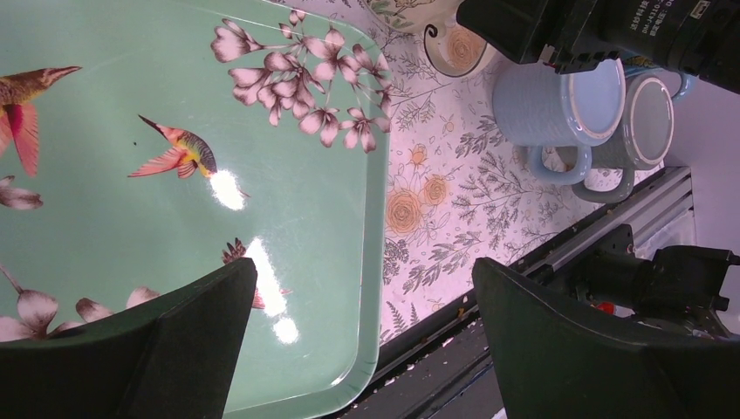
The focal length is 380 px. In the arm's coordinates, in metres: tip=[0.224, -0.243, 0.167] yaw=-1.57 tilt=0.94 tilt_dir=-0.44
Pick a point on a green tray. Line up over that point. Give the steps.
Green tray: pixel (145, 229)
Spot straight below the gripper: (265, 229)
Gap right in the picture ≈ -0.077 m
Gap up in the picture ≈ 0.003 m
Picture right, in the arm's axes = (cos(yaw), sin(yaw)) = (cos(-1.57), sin(-1.57)) = (0.001, -1.000)
Picture up, in the arm's axes = (-sin(yaw), cos(yaw)) = (1.000, 0.001)
Move = gap right × picture right + gap up × picture up = -0.077 × (0.001, -1.000) + 0.003 × (1.000, 0.001) = (0.003, 0.077) m
Target = tip + move = (0.224, -0.243) + (0.003, 0.077) = (0.227, -0.166) m
Length of the move = √(0.003² + 0.077²) = 0.077 m
Lined up before moving (within 0.02 m)? 0.077 ≥ 0.02, so no
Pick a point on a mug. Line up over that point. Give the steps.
Mug: pixel (556, 111)
Spot straight below the gripper: (265, 229)
Gap right in the picture ≈ 0.235 m
Gap up in the picture ≈ 0.101 m
Picture right, in the arm's axes = (cos(yaw), sin(yaw)) = (cos(-1.57), sin(-1.57)) = (0.001, -1.000)
Picture up, in the arm's axes = (-sin(yaw), cos(yaw)) = (1.000, 0.001)
Move = gap right × picture right + gap up × picture up = 0.235 × (0.001, -1.000) + 0.101 × (1.000, 0.001) = (0.101, -0.235) m
Target = tip + move = (0.224, -0.243) + (0.101, -0.235) = (0.325, -0.478) m
Length of the move = √(0.101² + (-0.235)²) = 0.256 m
Lined up before moving (within 0.02 m)? 0.256 ≥ 0.02, so no
